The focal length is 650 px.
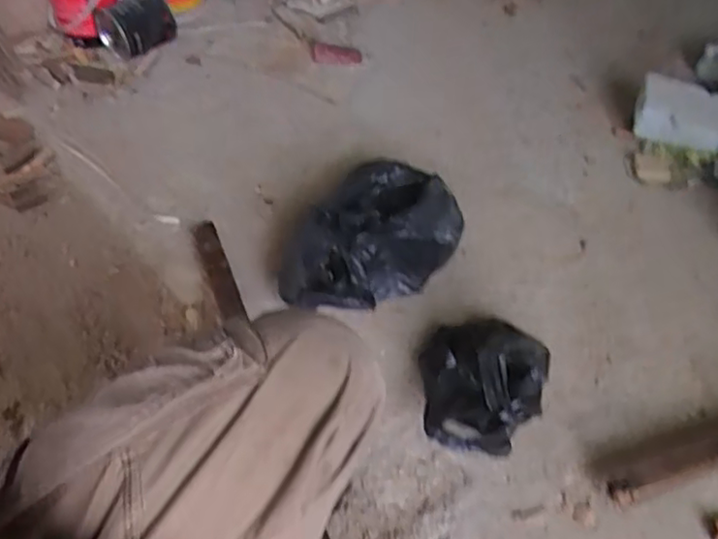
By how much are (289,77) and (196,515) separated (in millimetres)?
1109

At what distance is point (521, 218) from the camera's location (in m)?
1.041

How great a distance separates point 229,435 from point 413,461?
1.414 ft

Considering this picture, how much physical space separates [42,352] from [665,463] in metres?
0.810

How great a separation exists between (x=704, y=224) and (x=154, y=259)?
0.879m

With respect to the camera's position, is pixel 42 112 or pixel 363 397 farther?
pixel 42 112

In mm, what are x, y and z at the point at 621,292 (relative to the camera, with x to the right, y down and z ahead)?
(374, 32, 932)

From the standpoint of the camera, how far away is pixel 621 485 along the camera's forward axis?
2.328ft

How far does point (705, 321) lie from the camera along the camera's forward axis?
0.906 metres

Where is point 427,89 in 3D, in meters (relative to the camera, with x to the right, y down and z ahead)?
(0.133, -0.348, 1.268)

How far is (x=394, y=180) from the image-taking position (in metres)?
0.974

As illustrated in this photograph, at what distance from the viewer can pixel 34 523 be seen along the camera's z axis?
0.353 metres

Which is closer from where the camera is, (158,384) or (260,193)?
(158,384)

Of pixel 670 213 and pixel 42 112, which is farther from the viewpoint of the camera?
pixel 42 112

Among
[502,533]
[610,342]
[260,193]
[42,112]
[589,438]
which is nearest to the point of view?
[502,533]

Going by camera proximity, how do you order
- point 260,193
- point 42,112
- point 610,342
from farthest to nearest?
point 42,112 > point 260,193 > point 610,342

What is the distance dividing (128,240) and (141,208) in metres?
0.058

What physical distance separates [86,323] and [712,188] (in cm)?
102.3

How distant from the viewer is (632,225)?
3.360ft

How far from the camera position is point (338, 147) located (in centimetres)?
120.8

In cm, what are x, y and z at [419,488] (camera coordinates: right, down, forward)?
(6.8, 24.9, 74.4)

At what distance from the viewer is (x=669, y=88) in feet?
3.861

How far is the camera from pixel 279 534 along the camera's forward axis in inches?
15.31
